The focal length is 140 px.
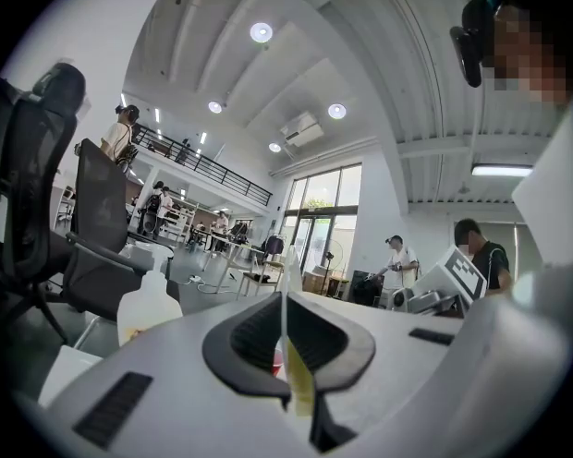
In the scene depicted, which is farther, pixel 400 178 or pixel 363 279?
pixel 363 279

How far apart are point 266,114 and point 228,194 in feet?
11.436

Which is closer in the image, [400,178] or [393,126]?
[393,126]

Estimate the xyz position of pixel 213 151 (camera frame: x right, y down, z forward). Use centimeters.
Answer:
(-310.8, -327.9, 502.8)

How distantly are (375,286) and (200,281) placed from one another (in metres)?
3.033

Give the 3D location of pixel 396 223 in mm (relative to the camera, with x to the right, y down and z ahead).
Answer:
(2635, -109, 2877)

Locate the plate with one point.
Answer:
[285,273]

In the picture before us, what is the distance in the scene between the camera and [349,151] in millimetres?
4212

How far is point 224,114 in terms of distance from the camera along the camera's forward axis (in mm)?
4291

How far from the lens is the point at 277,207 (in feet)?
20.841

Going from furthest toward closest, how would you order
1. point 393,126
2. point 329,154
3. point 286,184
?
point 286,184 → point 329,154 → point 393,126

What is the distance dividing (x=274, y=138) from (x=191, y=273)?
582.4cm

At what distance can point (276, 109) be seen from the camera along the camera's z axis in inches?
158.34

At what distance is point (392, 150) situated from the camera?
1.362 meters

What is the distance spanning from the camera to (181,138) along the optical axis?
13.419 ft

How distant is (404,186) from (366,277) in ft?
5.828

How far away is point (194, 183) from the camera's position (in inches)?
174.96

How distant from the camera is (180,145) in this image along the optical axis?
3.978 m
